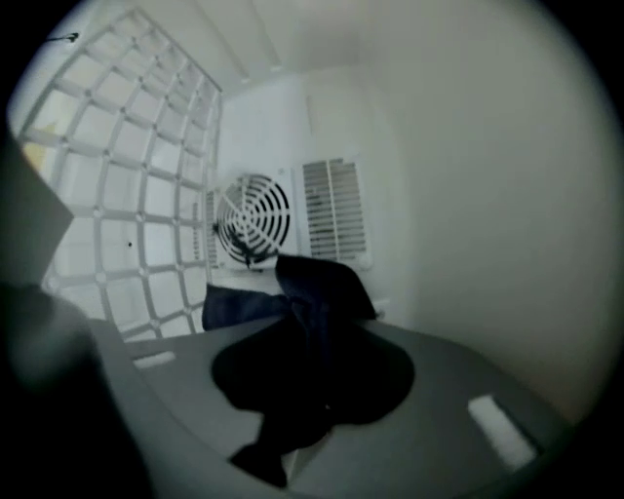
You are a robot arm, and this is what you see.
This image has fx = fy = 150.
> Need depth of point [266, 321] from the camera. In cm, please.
8.1 cm.
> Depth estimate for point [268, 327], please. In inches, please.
2.9 in.
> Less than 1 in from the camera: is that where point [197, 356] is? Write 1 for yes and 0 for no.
0
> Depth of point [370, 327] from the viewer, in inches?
2.7 in.
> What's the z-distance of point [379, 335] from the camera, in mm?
60 mm.
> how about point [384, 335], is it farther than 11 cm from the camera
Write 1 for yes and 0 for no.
0
